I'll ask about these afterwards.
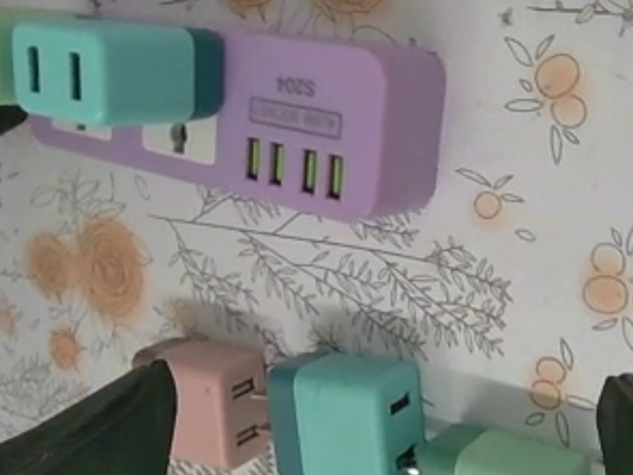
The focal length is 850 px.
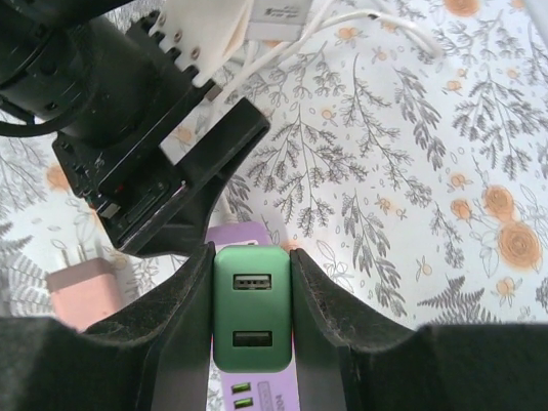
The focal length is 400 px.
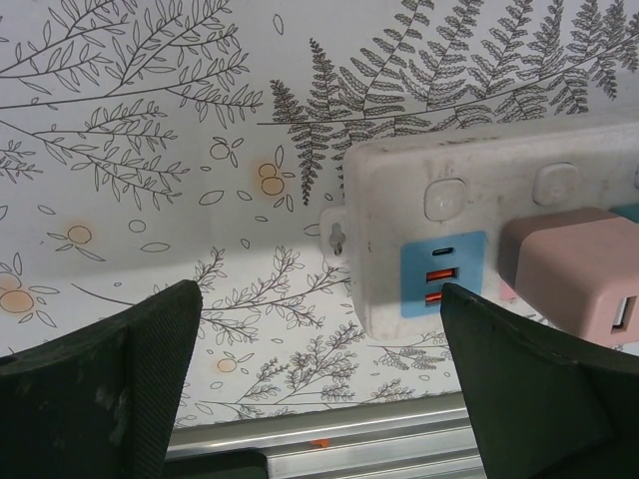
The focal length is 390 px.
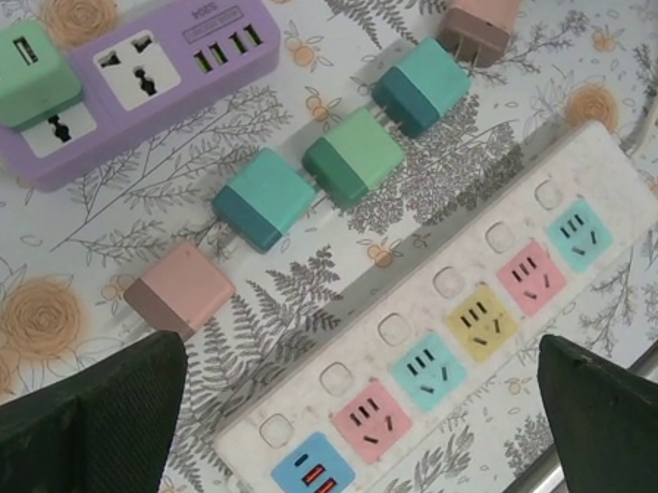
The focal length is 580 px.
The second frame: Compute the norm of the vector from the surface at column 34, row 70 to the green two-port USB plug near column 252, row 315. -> Approx. 12.4 centimeters.
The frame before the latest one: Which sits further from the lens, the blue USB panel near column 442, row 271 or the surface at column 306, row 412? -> The surface at column 306, row 412.
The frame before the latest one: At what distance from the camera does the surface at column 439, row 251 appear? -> Approx. 14.6 centimeters.
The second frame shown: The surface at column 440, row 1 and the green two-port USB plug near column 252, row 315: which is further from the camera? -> The surface at column 440, row 1.
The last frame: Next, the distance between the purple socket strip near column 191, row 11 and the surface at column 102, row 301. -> Approx. 16.6 centimeters.
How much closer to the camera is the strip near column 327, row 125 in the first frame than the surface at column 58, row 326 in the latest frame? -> 8.0 centimeters.
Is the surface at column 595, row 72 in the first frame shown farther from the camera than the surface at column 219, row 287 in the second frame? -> Yes.
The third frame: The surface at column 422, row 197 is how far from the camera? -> Approx. 13.6 centimeters.
